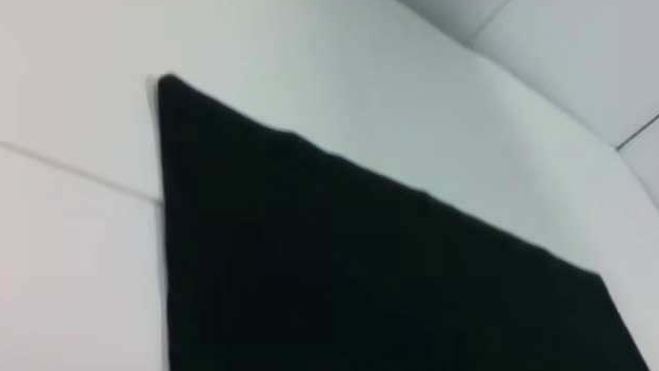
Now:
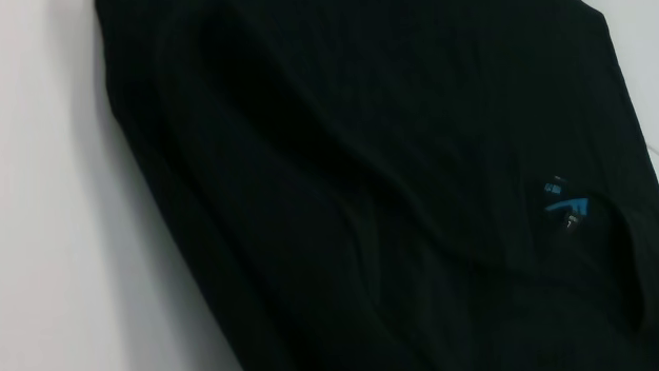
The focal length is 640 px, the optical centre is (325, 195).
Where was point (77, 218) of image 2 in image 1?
out of view
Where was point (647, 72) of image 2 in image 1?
[651, 315]
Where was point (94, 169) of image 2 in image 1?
out of view
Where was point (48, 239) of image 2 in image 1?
out of view
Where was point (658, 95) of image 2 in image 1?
out of view
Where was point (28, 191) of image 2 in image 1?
out of view
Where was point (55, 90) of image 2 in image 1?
out of view
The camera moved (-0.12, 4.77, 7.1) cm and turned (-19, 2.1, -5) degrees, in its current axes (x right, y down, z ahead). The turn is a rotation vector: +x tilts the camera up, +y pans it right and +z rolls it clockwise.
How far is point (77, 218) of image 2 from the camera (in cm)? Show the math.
In image 1: out of view, so can't triangulate
Depth by eye ≈ 18.6 cm
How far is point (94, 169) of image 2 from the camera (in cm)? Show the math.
In image 1: out of view, so can't triangulate
Depth by eye ≈ 19.6 cm
